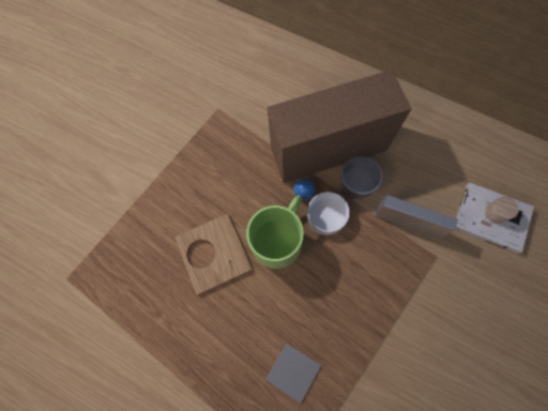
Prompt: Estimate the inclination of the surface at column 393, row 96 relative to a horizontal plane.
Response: 0°

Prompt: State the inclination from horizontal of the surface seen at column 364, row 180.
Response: 0°

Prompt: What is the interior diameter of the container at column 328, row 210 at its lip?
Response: 0.065 m

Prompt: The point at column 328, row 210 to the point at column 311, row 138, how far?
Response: 0.156 m

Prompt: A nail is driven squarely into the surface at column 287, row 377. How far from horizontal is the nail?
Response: 90°

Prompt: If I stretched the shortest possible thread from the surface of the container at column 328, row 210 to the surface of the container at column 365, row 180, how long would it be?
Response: 0.015 m

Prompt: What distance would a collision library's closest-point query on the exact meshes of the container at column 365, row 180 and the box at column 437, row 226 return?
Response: 0.019 m

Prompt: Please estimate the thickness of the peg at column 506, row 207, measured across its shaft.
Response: 0.037 m

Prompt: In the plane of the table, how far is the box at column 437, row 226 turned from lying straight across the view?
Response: 21°

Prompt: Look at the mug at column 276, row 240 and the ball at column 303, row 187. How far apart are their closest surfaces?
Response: 0.012 m

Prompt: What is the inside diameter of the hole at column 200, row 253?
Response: 0.048 m

